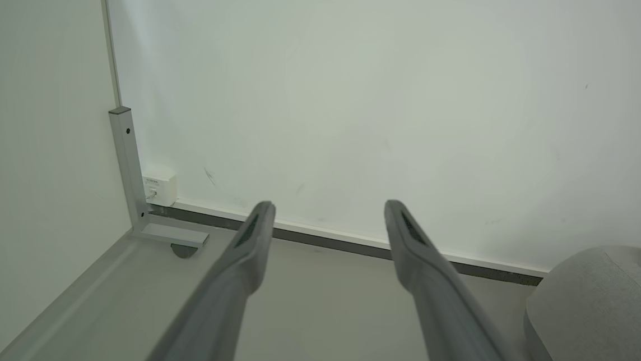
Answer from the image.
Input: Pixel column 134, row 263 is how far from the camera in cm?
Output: 68.0 cm
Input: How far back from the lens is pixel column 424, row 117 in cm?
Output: 64.7 cm
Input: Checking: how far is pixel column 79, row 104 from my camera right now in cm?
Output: 46.8 cm
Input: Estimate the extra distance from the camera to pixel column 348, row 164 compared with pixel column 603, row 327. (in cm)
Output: 28.7 cm
